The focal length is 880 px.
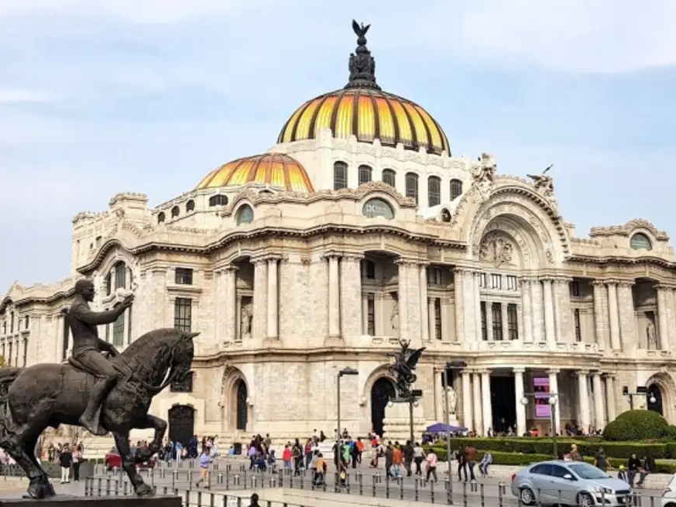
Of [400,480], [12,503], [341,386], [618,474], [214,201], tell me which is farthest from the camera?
[214,201]

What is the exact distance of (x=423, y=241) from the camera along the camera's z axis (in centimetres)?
6088

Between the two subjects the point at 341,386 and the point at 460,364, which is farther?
the point at 341,386

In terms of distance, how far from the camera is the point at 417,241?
60.5m

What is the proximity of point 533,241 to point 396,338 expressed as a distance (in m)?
16.7

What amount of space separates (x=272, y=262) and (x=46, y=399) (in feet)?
135

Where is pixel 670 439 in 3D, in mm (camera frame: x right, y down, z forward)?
(17760, 9913, 47089)

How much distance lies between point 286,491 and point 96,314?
1799cm

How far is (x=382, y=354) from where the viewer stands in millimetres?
56876

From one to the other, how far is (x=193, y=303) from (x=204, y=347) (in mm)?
3244

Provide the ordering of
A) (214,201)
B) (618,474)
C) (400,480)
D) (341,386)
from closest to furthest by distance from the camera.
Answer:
(400,480), (618,474), (341,386), (214,201)

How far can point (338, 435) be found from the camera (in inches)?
1446

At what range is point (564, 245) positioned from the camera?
225 ft

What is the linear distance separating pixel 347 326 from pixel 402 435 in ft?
25.4

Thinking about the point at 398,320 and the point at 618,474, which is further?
the point at 398,320

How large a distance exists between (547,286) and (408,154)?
652 inches

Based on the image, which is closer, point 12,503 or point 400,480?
point 12,503

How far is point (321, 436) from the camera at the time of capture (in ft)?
174

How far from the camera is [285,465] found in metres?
42.8

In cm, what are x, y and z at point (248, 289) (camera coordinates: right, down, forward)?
(-644, 255, 6300)

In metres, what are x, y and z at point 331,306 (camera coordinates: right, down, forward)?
(-0.45, 3.41, 56.90)

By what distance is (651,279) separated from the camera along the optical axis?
72.5 m

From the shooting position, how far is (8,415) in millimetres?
17310
